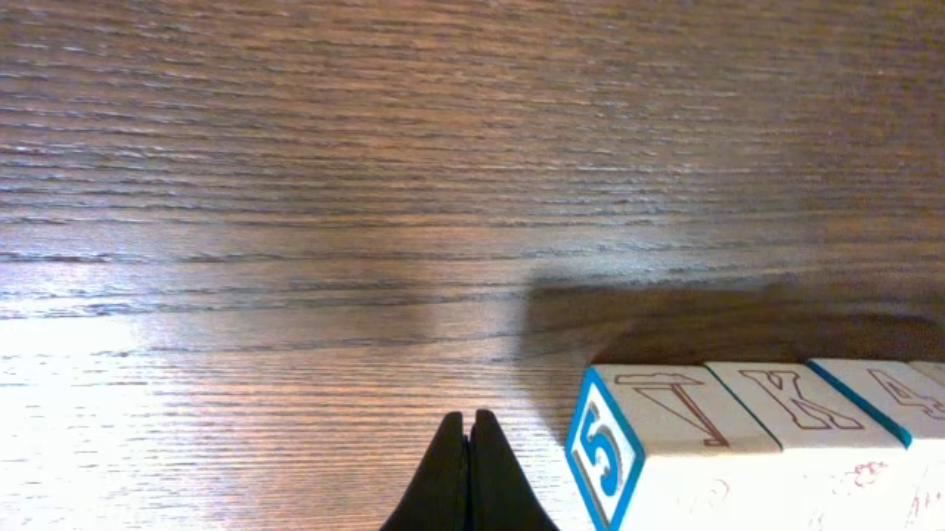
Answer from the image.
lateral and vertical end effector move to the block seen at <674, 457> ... 3.9 cm right; 0.0 cm down
